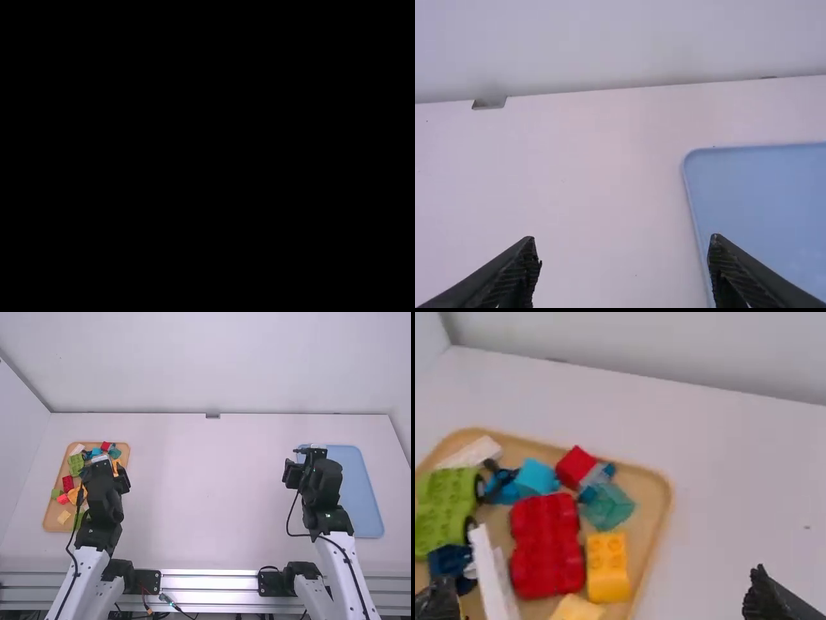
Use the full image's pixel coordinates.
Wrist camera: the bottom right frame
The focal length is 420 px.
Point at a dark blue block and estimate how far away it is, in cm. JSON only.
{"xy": [448, 564], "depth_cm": 33.4}
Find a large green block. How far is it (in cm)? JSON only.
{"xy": [444, 510], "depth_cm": 38.5}
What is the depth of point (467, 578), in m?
0.344
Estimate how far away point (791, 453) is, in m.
0.439
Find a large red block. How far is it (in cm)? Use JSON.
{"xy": [544, 557], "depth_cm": 34.3}
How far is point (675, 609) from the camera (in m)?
0.330
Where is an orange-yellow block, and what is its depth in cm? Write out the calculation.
Pixel: (609, 564)
Edge pixels: (603, 533), (610, 603)
Span in pixels = √((610 - 603)² + (603 - 533)²) = 70 px
Actual span ≈ 5.8 cm
Distance = focal length × actual span / span in pixels = 420 × 5.8 / 70 = 34.8 cm
